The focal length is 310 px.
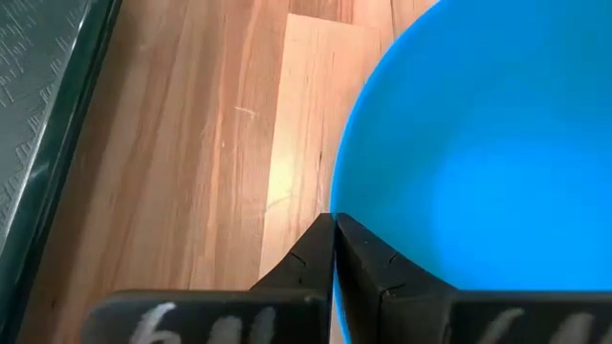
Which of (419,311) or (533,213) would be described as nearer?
(419,311)

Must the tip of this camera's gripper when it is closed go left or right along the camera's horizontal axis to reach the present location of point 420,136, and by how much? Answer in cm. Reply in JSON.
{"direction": "right", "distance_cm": 3.5}

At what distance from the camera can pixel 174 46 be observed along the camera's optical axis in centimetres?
12.2

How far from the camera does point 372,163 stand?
0.118m

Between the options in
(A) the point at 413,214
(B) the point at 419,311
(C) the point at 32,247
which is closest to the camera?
(B) the point at 419,311

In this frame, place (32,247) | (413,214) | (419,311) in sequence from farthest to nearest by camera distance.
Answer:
(413,214), (32,247), (419,311)

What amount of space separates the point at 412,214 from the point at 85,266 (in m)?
0.113

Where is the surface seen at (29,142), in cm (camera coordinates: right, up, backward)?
(-9.5, 1.1, -10.4)

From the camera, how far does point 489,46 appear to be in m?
0.131

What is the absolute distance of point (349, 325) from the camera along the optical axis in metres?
0.085

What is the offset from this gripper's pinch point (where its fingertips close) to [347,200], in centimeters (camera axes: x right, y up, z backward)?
(0.4, 1.0, -0.4)

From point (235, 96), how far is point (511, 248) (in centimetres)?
12.3

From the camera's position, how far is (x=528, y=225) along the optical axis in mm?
123

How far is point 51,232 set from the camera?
99mm

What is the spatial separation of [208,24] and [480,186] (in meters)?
0.130

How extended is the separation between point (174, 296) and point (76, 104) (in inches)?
3.91

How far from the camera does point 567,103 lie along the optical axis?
134mm

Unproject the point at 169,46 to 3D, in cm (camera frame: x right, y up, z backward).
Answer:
(-5.5, 5.1, -12.2)

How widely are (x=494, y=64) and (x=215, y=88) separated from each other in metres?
0.118

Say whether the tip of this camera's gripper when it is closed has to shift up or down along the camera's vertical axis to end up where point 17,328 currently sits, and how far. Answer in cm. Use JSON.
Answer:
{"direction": "down", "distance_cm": 2.5}

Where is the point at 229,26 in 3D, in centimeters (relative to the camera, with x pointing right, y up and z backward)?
(-3.3, 6.2, -12.8)

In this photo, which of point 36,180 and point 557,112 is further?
point 557,112

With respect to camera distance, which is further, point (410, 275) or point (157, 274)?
point (157, 274)

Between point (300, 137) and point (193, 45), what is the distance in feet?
0.188

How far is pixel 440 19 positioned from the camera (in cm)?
12.7

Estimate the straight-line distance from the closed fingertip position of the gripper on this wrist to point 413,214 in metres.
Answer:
0.031

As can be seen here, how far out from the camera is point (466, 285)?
11.5cm
